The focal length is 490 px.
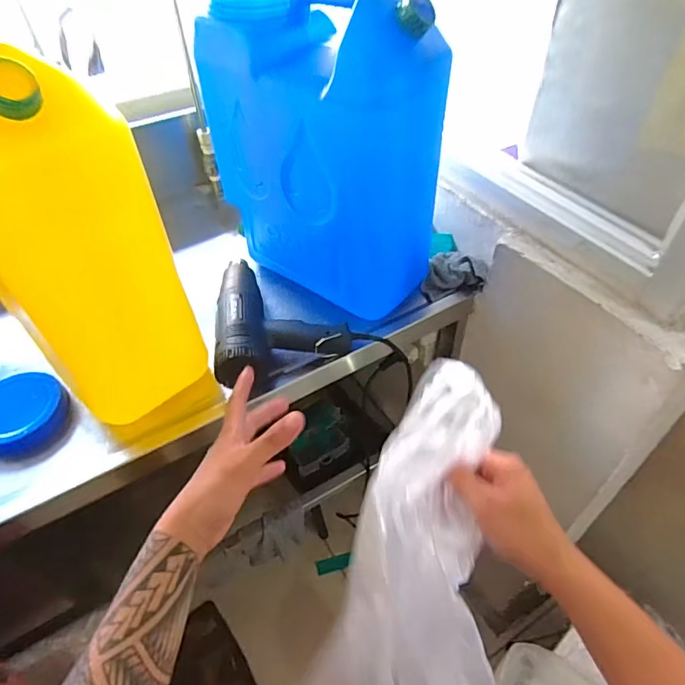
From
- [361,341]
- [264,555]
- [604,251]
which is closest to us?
[604,251]

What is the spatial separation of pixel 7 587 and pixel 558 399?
3.079ft

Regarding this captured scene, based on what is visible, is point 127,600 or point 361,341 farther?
point 361,341

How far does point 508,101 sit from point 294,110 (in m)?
0.341

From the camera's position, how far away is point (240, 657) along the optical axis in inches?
44.13

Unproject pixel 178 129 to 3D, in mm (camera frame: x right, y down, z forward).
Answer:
(-309, -400, 916)

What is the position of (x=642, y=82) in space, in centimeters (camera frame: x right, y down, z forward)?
(34.6, -30.0, 56.2)

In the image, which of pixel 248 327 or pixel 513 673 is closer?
pixel 248 327

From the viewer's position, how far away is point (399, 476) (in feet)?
1.297

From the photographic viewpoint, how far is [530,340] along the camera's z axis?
714 millimetres

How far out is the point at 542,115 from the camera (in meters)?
0.673

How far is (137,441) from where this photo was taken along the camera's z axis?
642 mm

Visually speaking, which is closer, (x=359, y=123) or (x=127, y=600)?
(x=127, y=600)

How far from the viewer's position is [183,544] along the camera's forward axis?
347 millimetres

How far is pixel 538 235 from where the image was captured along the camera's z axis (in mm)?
666

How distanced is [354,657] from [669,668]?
0.667ft

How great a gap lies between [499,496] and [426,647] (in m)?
0.138

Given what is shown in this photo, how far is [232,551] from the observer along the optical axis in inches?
35.98

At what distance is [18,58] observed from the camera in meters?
0.380

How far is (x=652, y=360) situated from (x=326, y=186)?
0.428 metres

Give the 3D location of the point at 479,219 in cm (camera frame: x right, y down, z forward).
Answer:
(20.6, -18.5, 73.6)

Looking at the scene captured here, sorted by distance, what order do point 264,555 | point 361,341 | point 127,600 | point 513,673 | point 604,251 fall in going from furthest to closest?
point 264,555 > point 513,673 > point 361,341 > point 604,251 > point 127,600

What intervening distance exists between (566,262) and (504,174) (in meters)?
0.173
